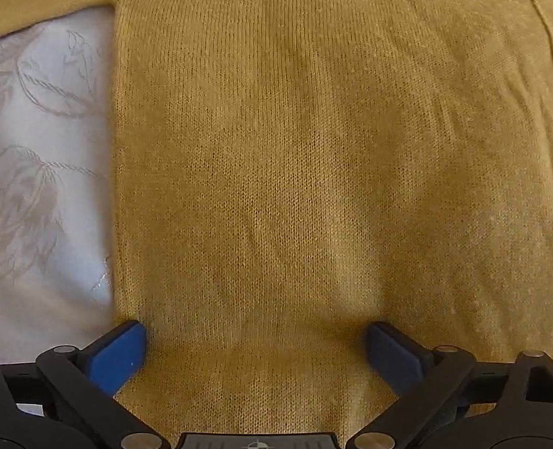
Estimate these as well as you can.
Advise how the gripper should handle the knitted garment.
Pinch a fold of the fabric gently and lift it slowly so the knit doesn't snag or stretch.
I'm checking: the spot at (29, 322) further than 0.25 metres from the camera?
no
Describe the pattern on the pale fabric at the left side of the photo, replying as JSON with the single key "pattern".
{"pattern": "leafy botanical design"}
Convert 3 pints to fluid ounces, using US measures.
Three US pints equal 48 US fluid ounces.
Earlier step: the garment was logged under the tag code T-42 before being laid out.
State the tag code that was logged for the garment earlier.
The garment was logged under the tag code T-42.
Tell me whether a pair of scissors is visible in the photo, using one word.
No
